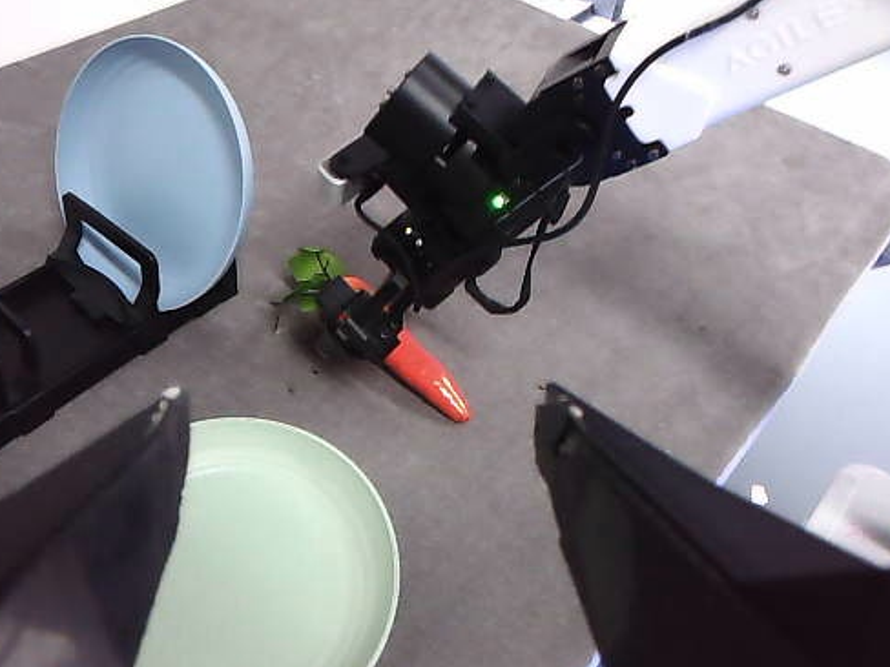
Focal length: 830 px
the move, not forward, that aims the claw at the green plate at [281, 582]? Answer in centimeters. Return JSON. Positive means left and up. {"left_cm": 4.9, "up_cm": -28.1}
What is the projected distance from the fingertips to the green plate along the approach direction? Answer in centimeters. Return JSON. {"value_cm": 27.1}
